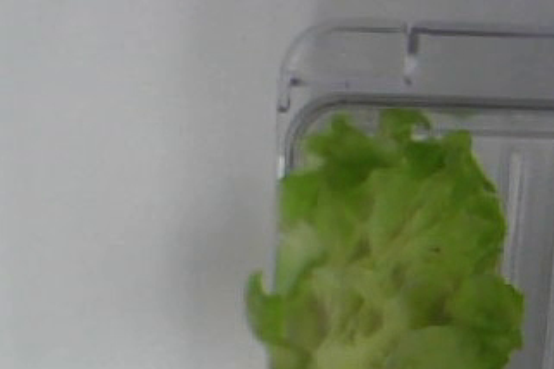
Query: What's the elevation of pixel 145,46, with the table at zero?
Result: Its height is 0 millimetres.
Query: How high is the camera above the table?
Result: It's 185 millimetres up.
